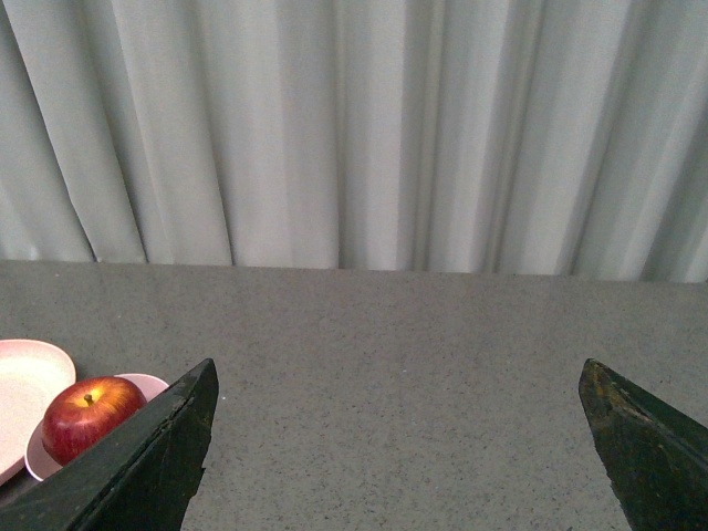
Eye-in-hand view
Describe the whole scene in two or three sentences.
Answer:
Two dark gripper fingers reach in from the lower left and lower right over a mostly empty grey speckled surface. At the left edge, a pale pink dish is partly cut off by the frame, and beside it a red apple rests in another pink dish, which is partly hidden by the left finger. A light grey curtain hangs in folds across the background.
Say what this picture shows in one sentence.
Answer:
A red apple sits in a pink dish next to another pink dish on a grey speckled surface, with dark gripper fingers in the foreground and a pale curtain behind.
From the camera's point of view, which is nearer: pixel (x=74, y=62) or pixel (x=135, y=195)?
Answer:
pixel (x=74, y=62)
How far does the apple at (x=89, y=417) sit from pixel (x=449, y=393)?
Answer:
approx. 0.342m
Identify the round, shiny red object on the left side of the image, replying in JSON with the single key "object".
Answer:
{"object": "apple"}
